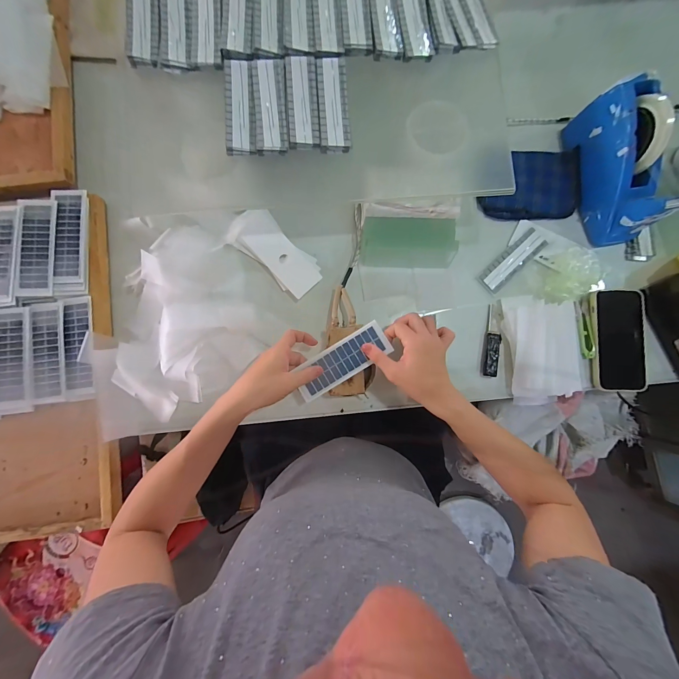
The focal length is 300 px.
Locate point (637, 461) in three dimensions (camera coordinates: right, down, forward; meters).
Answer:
(1.259, 0.516, 1.264)

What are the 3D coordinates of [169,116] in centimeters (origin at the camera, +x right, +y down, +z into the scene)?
(-24.0, -31.6, 42.3)

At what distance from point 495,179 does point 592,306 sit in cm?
26.7

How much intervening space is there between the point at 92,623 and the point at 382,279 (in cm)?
47.7

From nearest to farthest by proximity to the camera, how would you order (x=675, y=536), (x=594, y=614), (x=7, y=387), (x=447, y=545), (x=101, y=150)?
(x=594, y=614), (x=447, y=545), (x=7, y=387), (x=101, y=150), (x=675, y=536)

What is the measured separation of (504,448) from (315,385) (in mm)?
260

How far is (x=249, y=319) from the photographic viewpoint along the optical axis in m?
0.460

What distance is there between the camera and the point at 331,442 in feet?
1.620

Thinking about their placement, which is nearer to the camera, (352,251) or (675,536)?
(352,251)

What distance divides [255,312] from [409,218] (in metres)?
0.278

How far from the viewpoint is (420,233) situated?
0.466 meters

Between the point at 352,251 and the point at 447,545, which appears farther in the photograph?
the point at 352,251

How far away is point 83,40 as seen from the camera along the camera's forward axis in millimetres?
519

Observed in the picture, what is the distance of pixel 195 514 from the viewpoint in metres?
0.729

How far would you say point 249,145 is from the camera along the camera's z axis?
0.397 meters

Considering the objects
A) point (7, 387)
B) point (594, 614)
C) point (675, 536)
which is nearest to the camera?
point (594, 614)

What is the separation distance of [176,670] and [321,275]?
0.432 meters

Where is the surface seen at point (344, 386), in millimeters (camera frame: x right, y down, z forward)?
(7, 69, 438)

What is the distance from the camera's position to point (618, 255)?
502 millimetres

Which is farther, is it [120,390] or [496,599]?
[120,390]

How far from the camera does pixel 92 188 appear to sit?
58.7cm

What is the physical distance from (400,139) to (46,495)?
0.737m

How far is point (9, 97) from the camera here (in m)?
0.487
